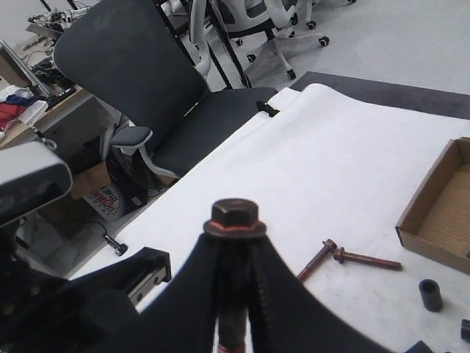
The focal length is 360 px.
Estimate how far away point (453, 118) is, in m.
0.533
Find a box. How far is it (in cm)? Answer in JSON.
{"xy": [440, 213], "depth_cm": 43.0}
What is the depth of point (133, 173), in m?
2.096
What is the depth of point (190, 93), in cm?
170.0
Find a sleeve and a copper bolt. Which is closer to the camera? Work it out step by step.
Sleeve: at (431, 295), depth ≈ 34.5 cm
Copper bolt: at (233, 219), depth ≈ 10.6 cm
Compare the depths: 10.6 < 34.5
Answer: copper bolt
